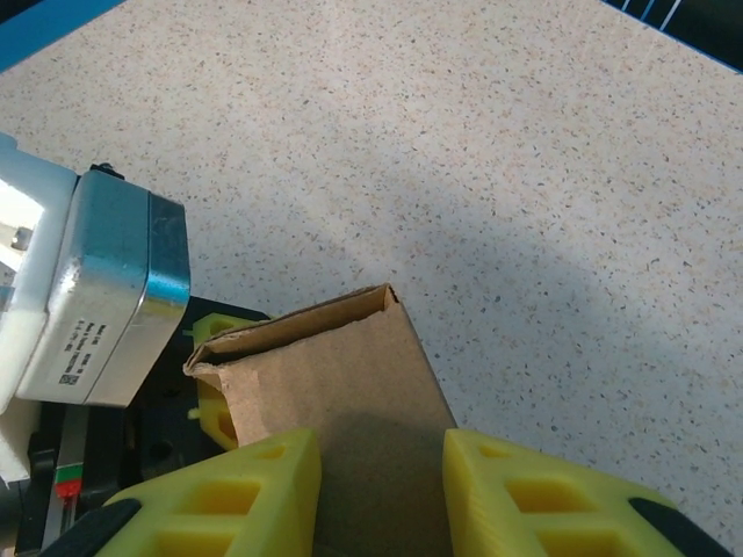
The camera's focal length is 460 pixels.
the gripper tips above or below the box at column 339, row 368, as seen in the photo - below
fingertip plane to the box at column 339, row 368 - 19 millimeters
